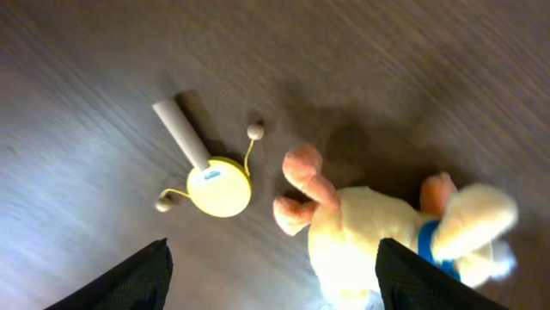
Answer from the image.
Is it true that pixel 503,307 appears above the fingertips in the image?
no
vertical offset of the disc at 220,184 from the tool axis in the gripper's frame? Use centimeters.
down: 4 centimeters
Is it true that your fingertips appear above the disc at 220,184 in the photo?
no
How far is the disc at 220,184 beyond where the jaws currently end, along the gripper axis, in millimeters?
around 113 millimeters
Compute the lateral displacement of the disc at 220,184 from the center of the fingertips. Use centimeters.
left: 4 centimeters
